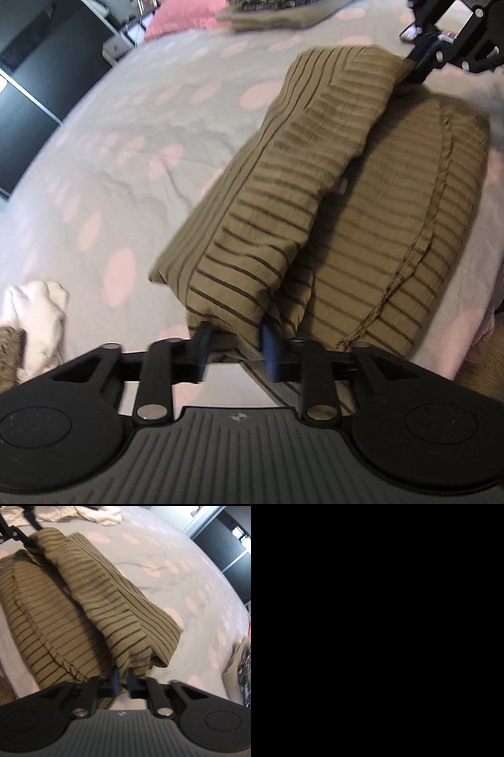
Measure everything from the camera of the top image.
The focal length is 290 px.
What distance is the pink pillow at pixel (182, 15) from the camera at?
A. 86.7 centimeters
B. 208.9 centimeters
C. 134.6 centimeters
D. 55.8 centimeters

A

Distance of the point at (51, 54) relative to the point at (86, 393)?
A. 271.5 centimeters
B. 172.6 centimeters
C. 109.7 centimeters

A

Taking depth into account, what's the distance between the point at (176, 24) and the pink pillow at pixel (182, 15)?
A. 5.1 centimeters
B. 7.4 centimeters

B

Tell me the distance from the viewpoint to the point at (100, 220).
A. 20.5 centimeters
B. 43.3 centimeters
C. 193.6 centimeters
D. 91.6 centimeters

B

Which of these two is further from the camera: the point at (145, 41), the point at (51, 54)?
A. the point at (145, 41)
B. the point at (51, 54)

B

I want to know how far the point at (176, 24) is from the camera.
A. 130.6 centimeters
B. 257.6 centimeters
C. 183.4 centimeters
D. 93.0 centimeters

D

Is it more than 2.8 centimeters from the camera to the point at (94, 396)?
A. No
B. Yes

B

